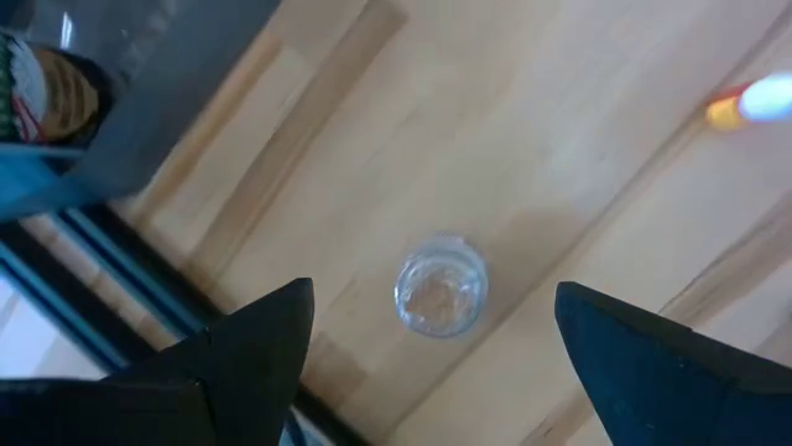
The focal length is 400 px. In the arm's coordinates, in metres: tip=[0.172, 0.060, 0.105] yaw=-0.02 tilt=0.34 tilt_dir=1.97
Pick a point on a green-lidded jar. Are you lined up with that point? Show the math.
Green-lidded jar: pixel (56, 93)
Spot straight below the gripper: (445, 265)
Gap right in the picture ≈ -0.194 m
Gap up in the picture ≈ 0.085 m
Picture right, in the arm's axes = (cos(yaw), sin(yaw)) = (cos(-0.02), sin(-0.02)) = (1.000, -0.020)
Picture up, in the arm's axes = (-sin(yaw), cos(yaw)) = (0.020, 1.000)
Move = gap right × picture right + gap up × picture up = -0.194 × (1.000, -0.020) + 0.085 × (0.020, 1.000) = (-0.192, 0.089) m
New position = tip + move = (0.172, 0.060) + (-0.192, 0.089) = (-0.020, 0.149) m
Length of the move = √((-0.192)² + 0.089²) = 0.212 m
Lined up (within 0.02 m)? 0.212 ≥ 0.02, so no
